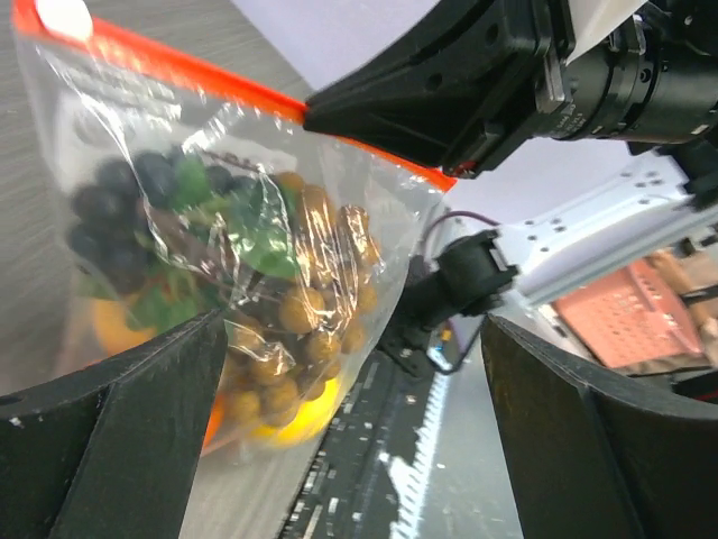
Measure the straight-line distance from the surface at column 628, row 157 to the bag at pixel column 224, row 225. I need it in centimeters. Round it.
That's roughly 70 centimeters.
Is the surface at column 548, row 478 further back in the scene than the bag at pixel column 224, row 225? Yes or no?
No
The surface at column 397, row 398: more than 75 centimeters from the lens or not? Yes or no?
No
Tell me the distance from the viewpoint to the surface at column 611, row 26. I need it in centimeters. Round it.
16 centimeters from the camera.
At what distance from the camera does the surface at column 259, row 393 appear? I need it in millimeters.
It's roughly 255 millimeters from the lens.
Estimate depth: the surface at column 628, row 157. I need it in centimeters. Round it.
Its depth is about 69 centimeters.
